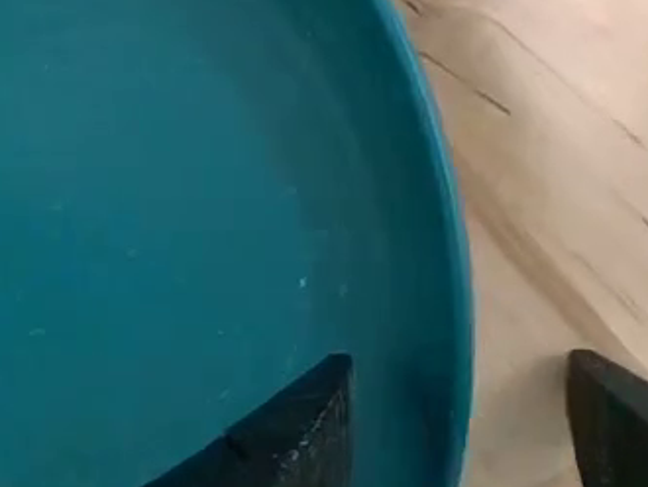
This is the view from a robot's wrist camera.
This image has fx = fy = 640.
the teal plate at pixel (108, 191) lateral offset from jaws = left: 73 mm
Vertical end effector aim correction toward the teal plate (wrist cam) = up
the teal plate forward offset from fingertips along the tool axis = 36 mm
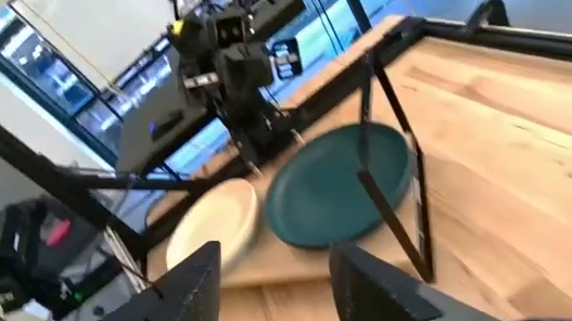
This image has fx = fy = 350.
the teal plate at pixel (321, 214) lateral offset from jaws = right: 87 mm
the teal plate forward offset from fingertips along the tool axis = 309 mm
